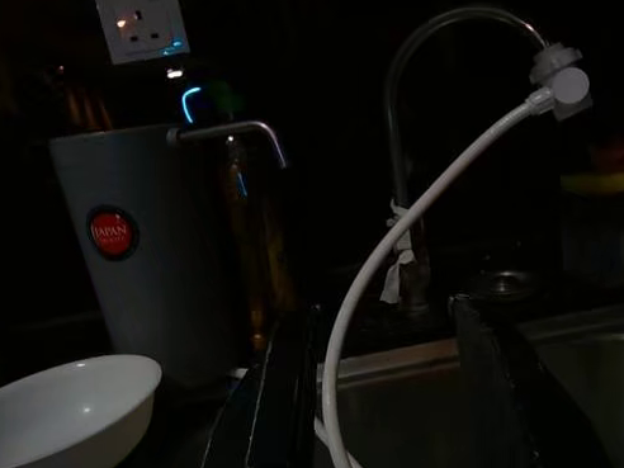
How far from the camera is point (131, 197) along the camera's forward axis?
0.434 metres

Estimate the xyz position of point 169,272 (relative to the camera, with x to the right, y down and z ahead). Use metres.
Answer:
(-0.123, 0.033, 0.455)

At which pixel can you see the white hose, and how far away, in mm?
(331,381), 376 mm

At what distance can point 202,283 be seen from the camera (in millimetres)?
474

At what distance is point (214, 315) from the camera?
489 mm

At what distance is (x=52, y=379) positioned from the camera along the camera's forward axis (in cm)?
45.2

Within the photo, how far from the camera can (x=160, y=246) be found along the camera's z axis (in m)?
0.447

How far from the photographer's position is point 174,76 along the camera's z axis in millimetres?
555

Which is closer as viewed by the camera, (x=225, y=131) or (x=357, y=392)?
(x=225, y=131)

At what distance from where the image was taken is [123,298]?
45.8 cm

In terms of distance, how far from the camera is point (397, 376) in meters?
0.487

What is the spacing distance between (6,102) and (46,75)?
5.3 cm

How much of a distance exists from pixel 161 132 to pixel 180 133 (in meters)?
0.015

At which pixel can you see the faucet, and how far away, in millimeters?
(393, 105), 501 millimeters

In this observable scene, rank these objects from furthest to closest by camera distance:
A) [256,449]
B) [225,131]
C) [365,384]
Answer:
[365,384] > [225,131] > [256,449]

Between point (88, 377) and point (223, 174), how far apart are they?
8.57 inches

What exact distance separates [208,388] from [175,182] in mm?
198

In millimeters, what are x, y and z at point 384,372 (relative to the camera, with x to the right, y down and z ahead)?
(71, 134, 492)

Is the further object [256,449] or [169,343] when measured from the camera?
[169,343]
